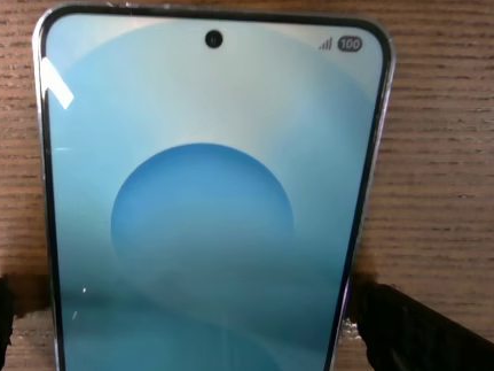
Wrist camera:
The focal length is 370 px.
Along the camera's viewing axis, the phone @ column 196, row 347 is 0.092 m out.
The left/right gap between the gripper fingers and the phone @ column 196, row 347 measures 0.002 m right.
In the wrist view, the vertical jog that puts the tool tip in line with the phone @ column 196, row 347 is 0.008 m down.
